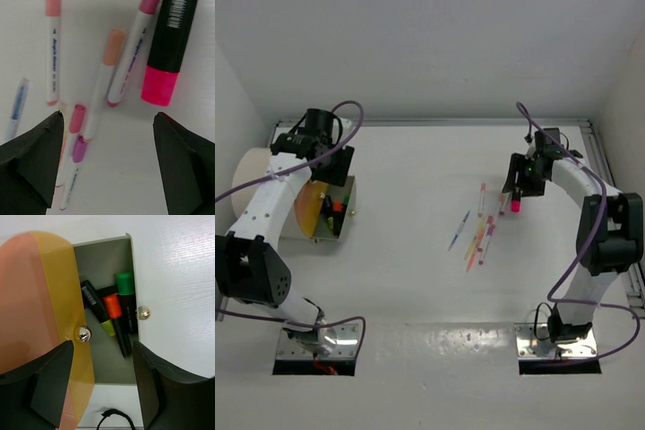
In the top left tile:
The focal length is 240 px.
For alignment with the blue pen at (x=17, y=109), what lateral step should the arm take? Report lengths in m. My estimate is 0.106 m left.
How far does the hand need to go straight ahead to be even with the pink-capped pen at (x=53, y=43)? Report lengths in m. Approximately 0.094 m.
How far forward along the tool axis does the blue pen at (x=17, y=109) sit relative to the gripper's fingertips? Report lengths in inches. Looks like 2.9 in.
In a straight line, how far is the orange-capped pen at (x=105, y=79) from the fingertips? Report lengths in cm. Approximately 7.8 cm.
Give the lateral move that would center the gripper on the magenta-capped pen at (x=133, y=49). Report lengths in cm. It's 2.1 cm right.
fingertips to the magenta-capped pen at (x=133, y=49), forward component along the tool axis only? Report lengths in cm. Something like 7.0 cm.
